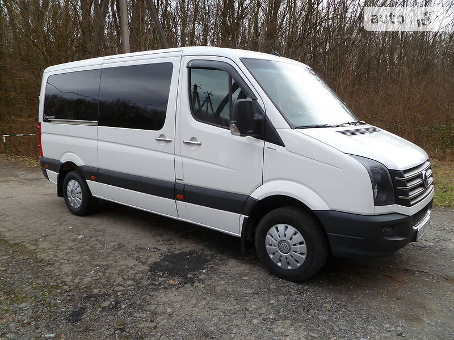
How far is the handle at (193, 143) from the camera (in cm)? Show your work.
Endpoints: (182, 142), (201, 143)
Real size ≈ 20.1 cm
Size in the image = √((201 - 182)² + (143 - 142)²) = 19 px
Focal length ≈ 370 px
Distance = focal length · real size / size in the image = 370 · 20.1 / 19 = 391.4 cm
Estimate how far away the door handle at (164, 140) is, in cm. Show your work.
Endpoints: (155, 138), (171, 140)
Real size ≈ 19.4 cm
Size in the image = √((171 - 155)² + (140 - 138)²) = 16 px
Distance = focal length · real size / size in the image = 370 · 19.4 / 16 = 448.6 cm
